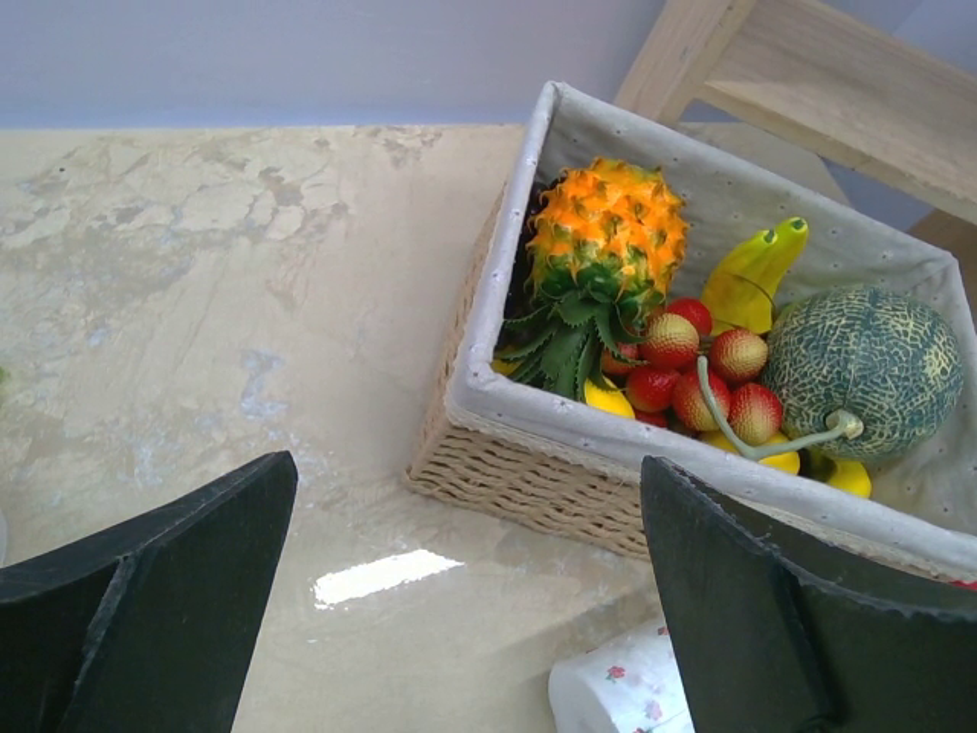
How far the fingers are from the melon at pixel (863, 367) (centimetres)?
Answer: 31.0
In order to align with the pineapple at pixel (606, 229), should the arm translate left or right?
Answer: right
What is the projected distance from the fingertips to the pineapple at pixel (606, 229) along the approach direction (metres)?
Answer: 0.213
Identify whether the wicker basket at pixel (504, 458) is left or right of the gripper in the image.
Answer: right
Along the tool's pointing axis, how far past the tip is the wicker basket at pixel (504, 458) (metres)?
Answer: 0.121
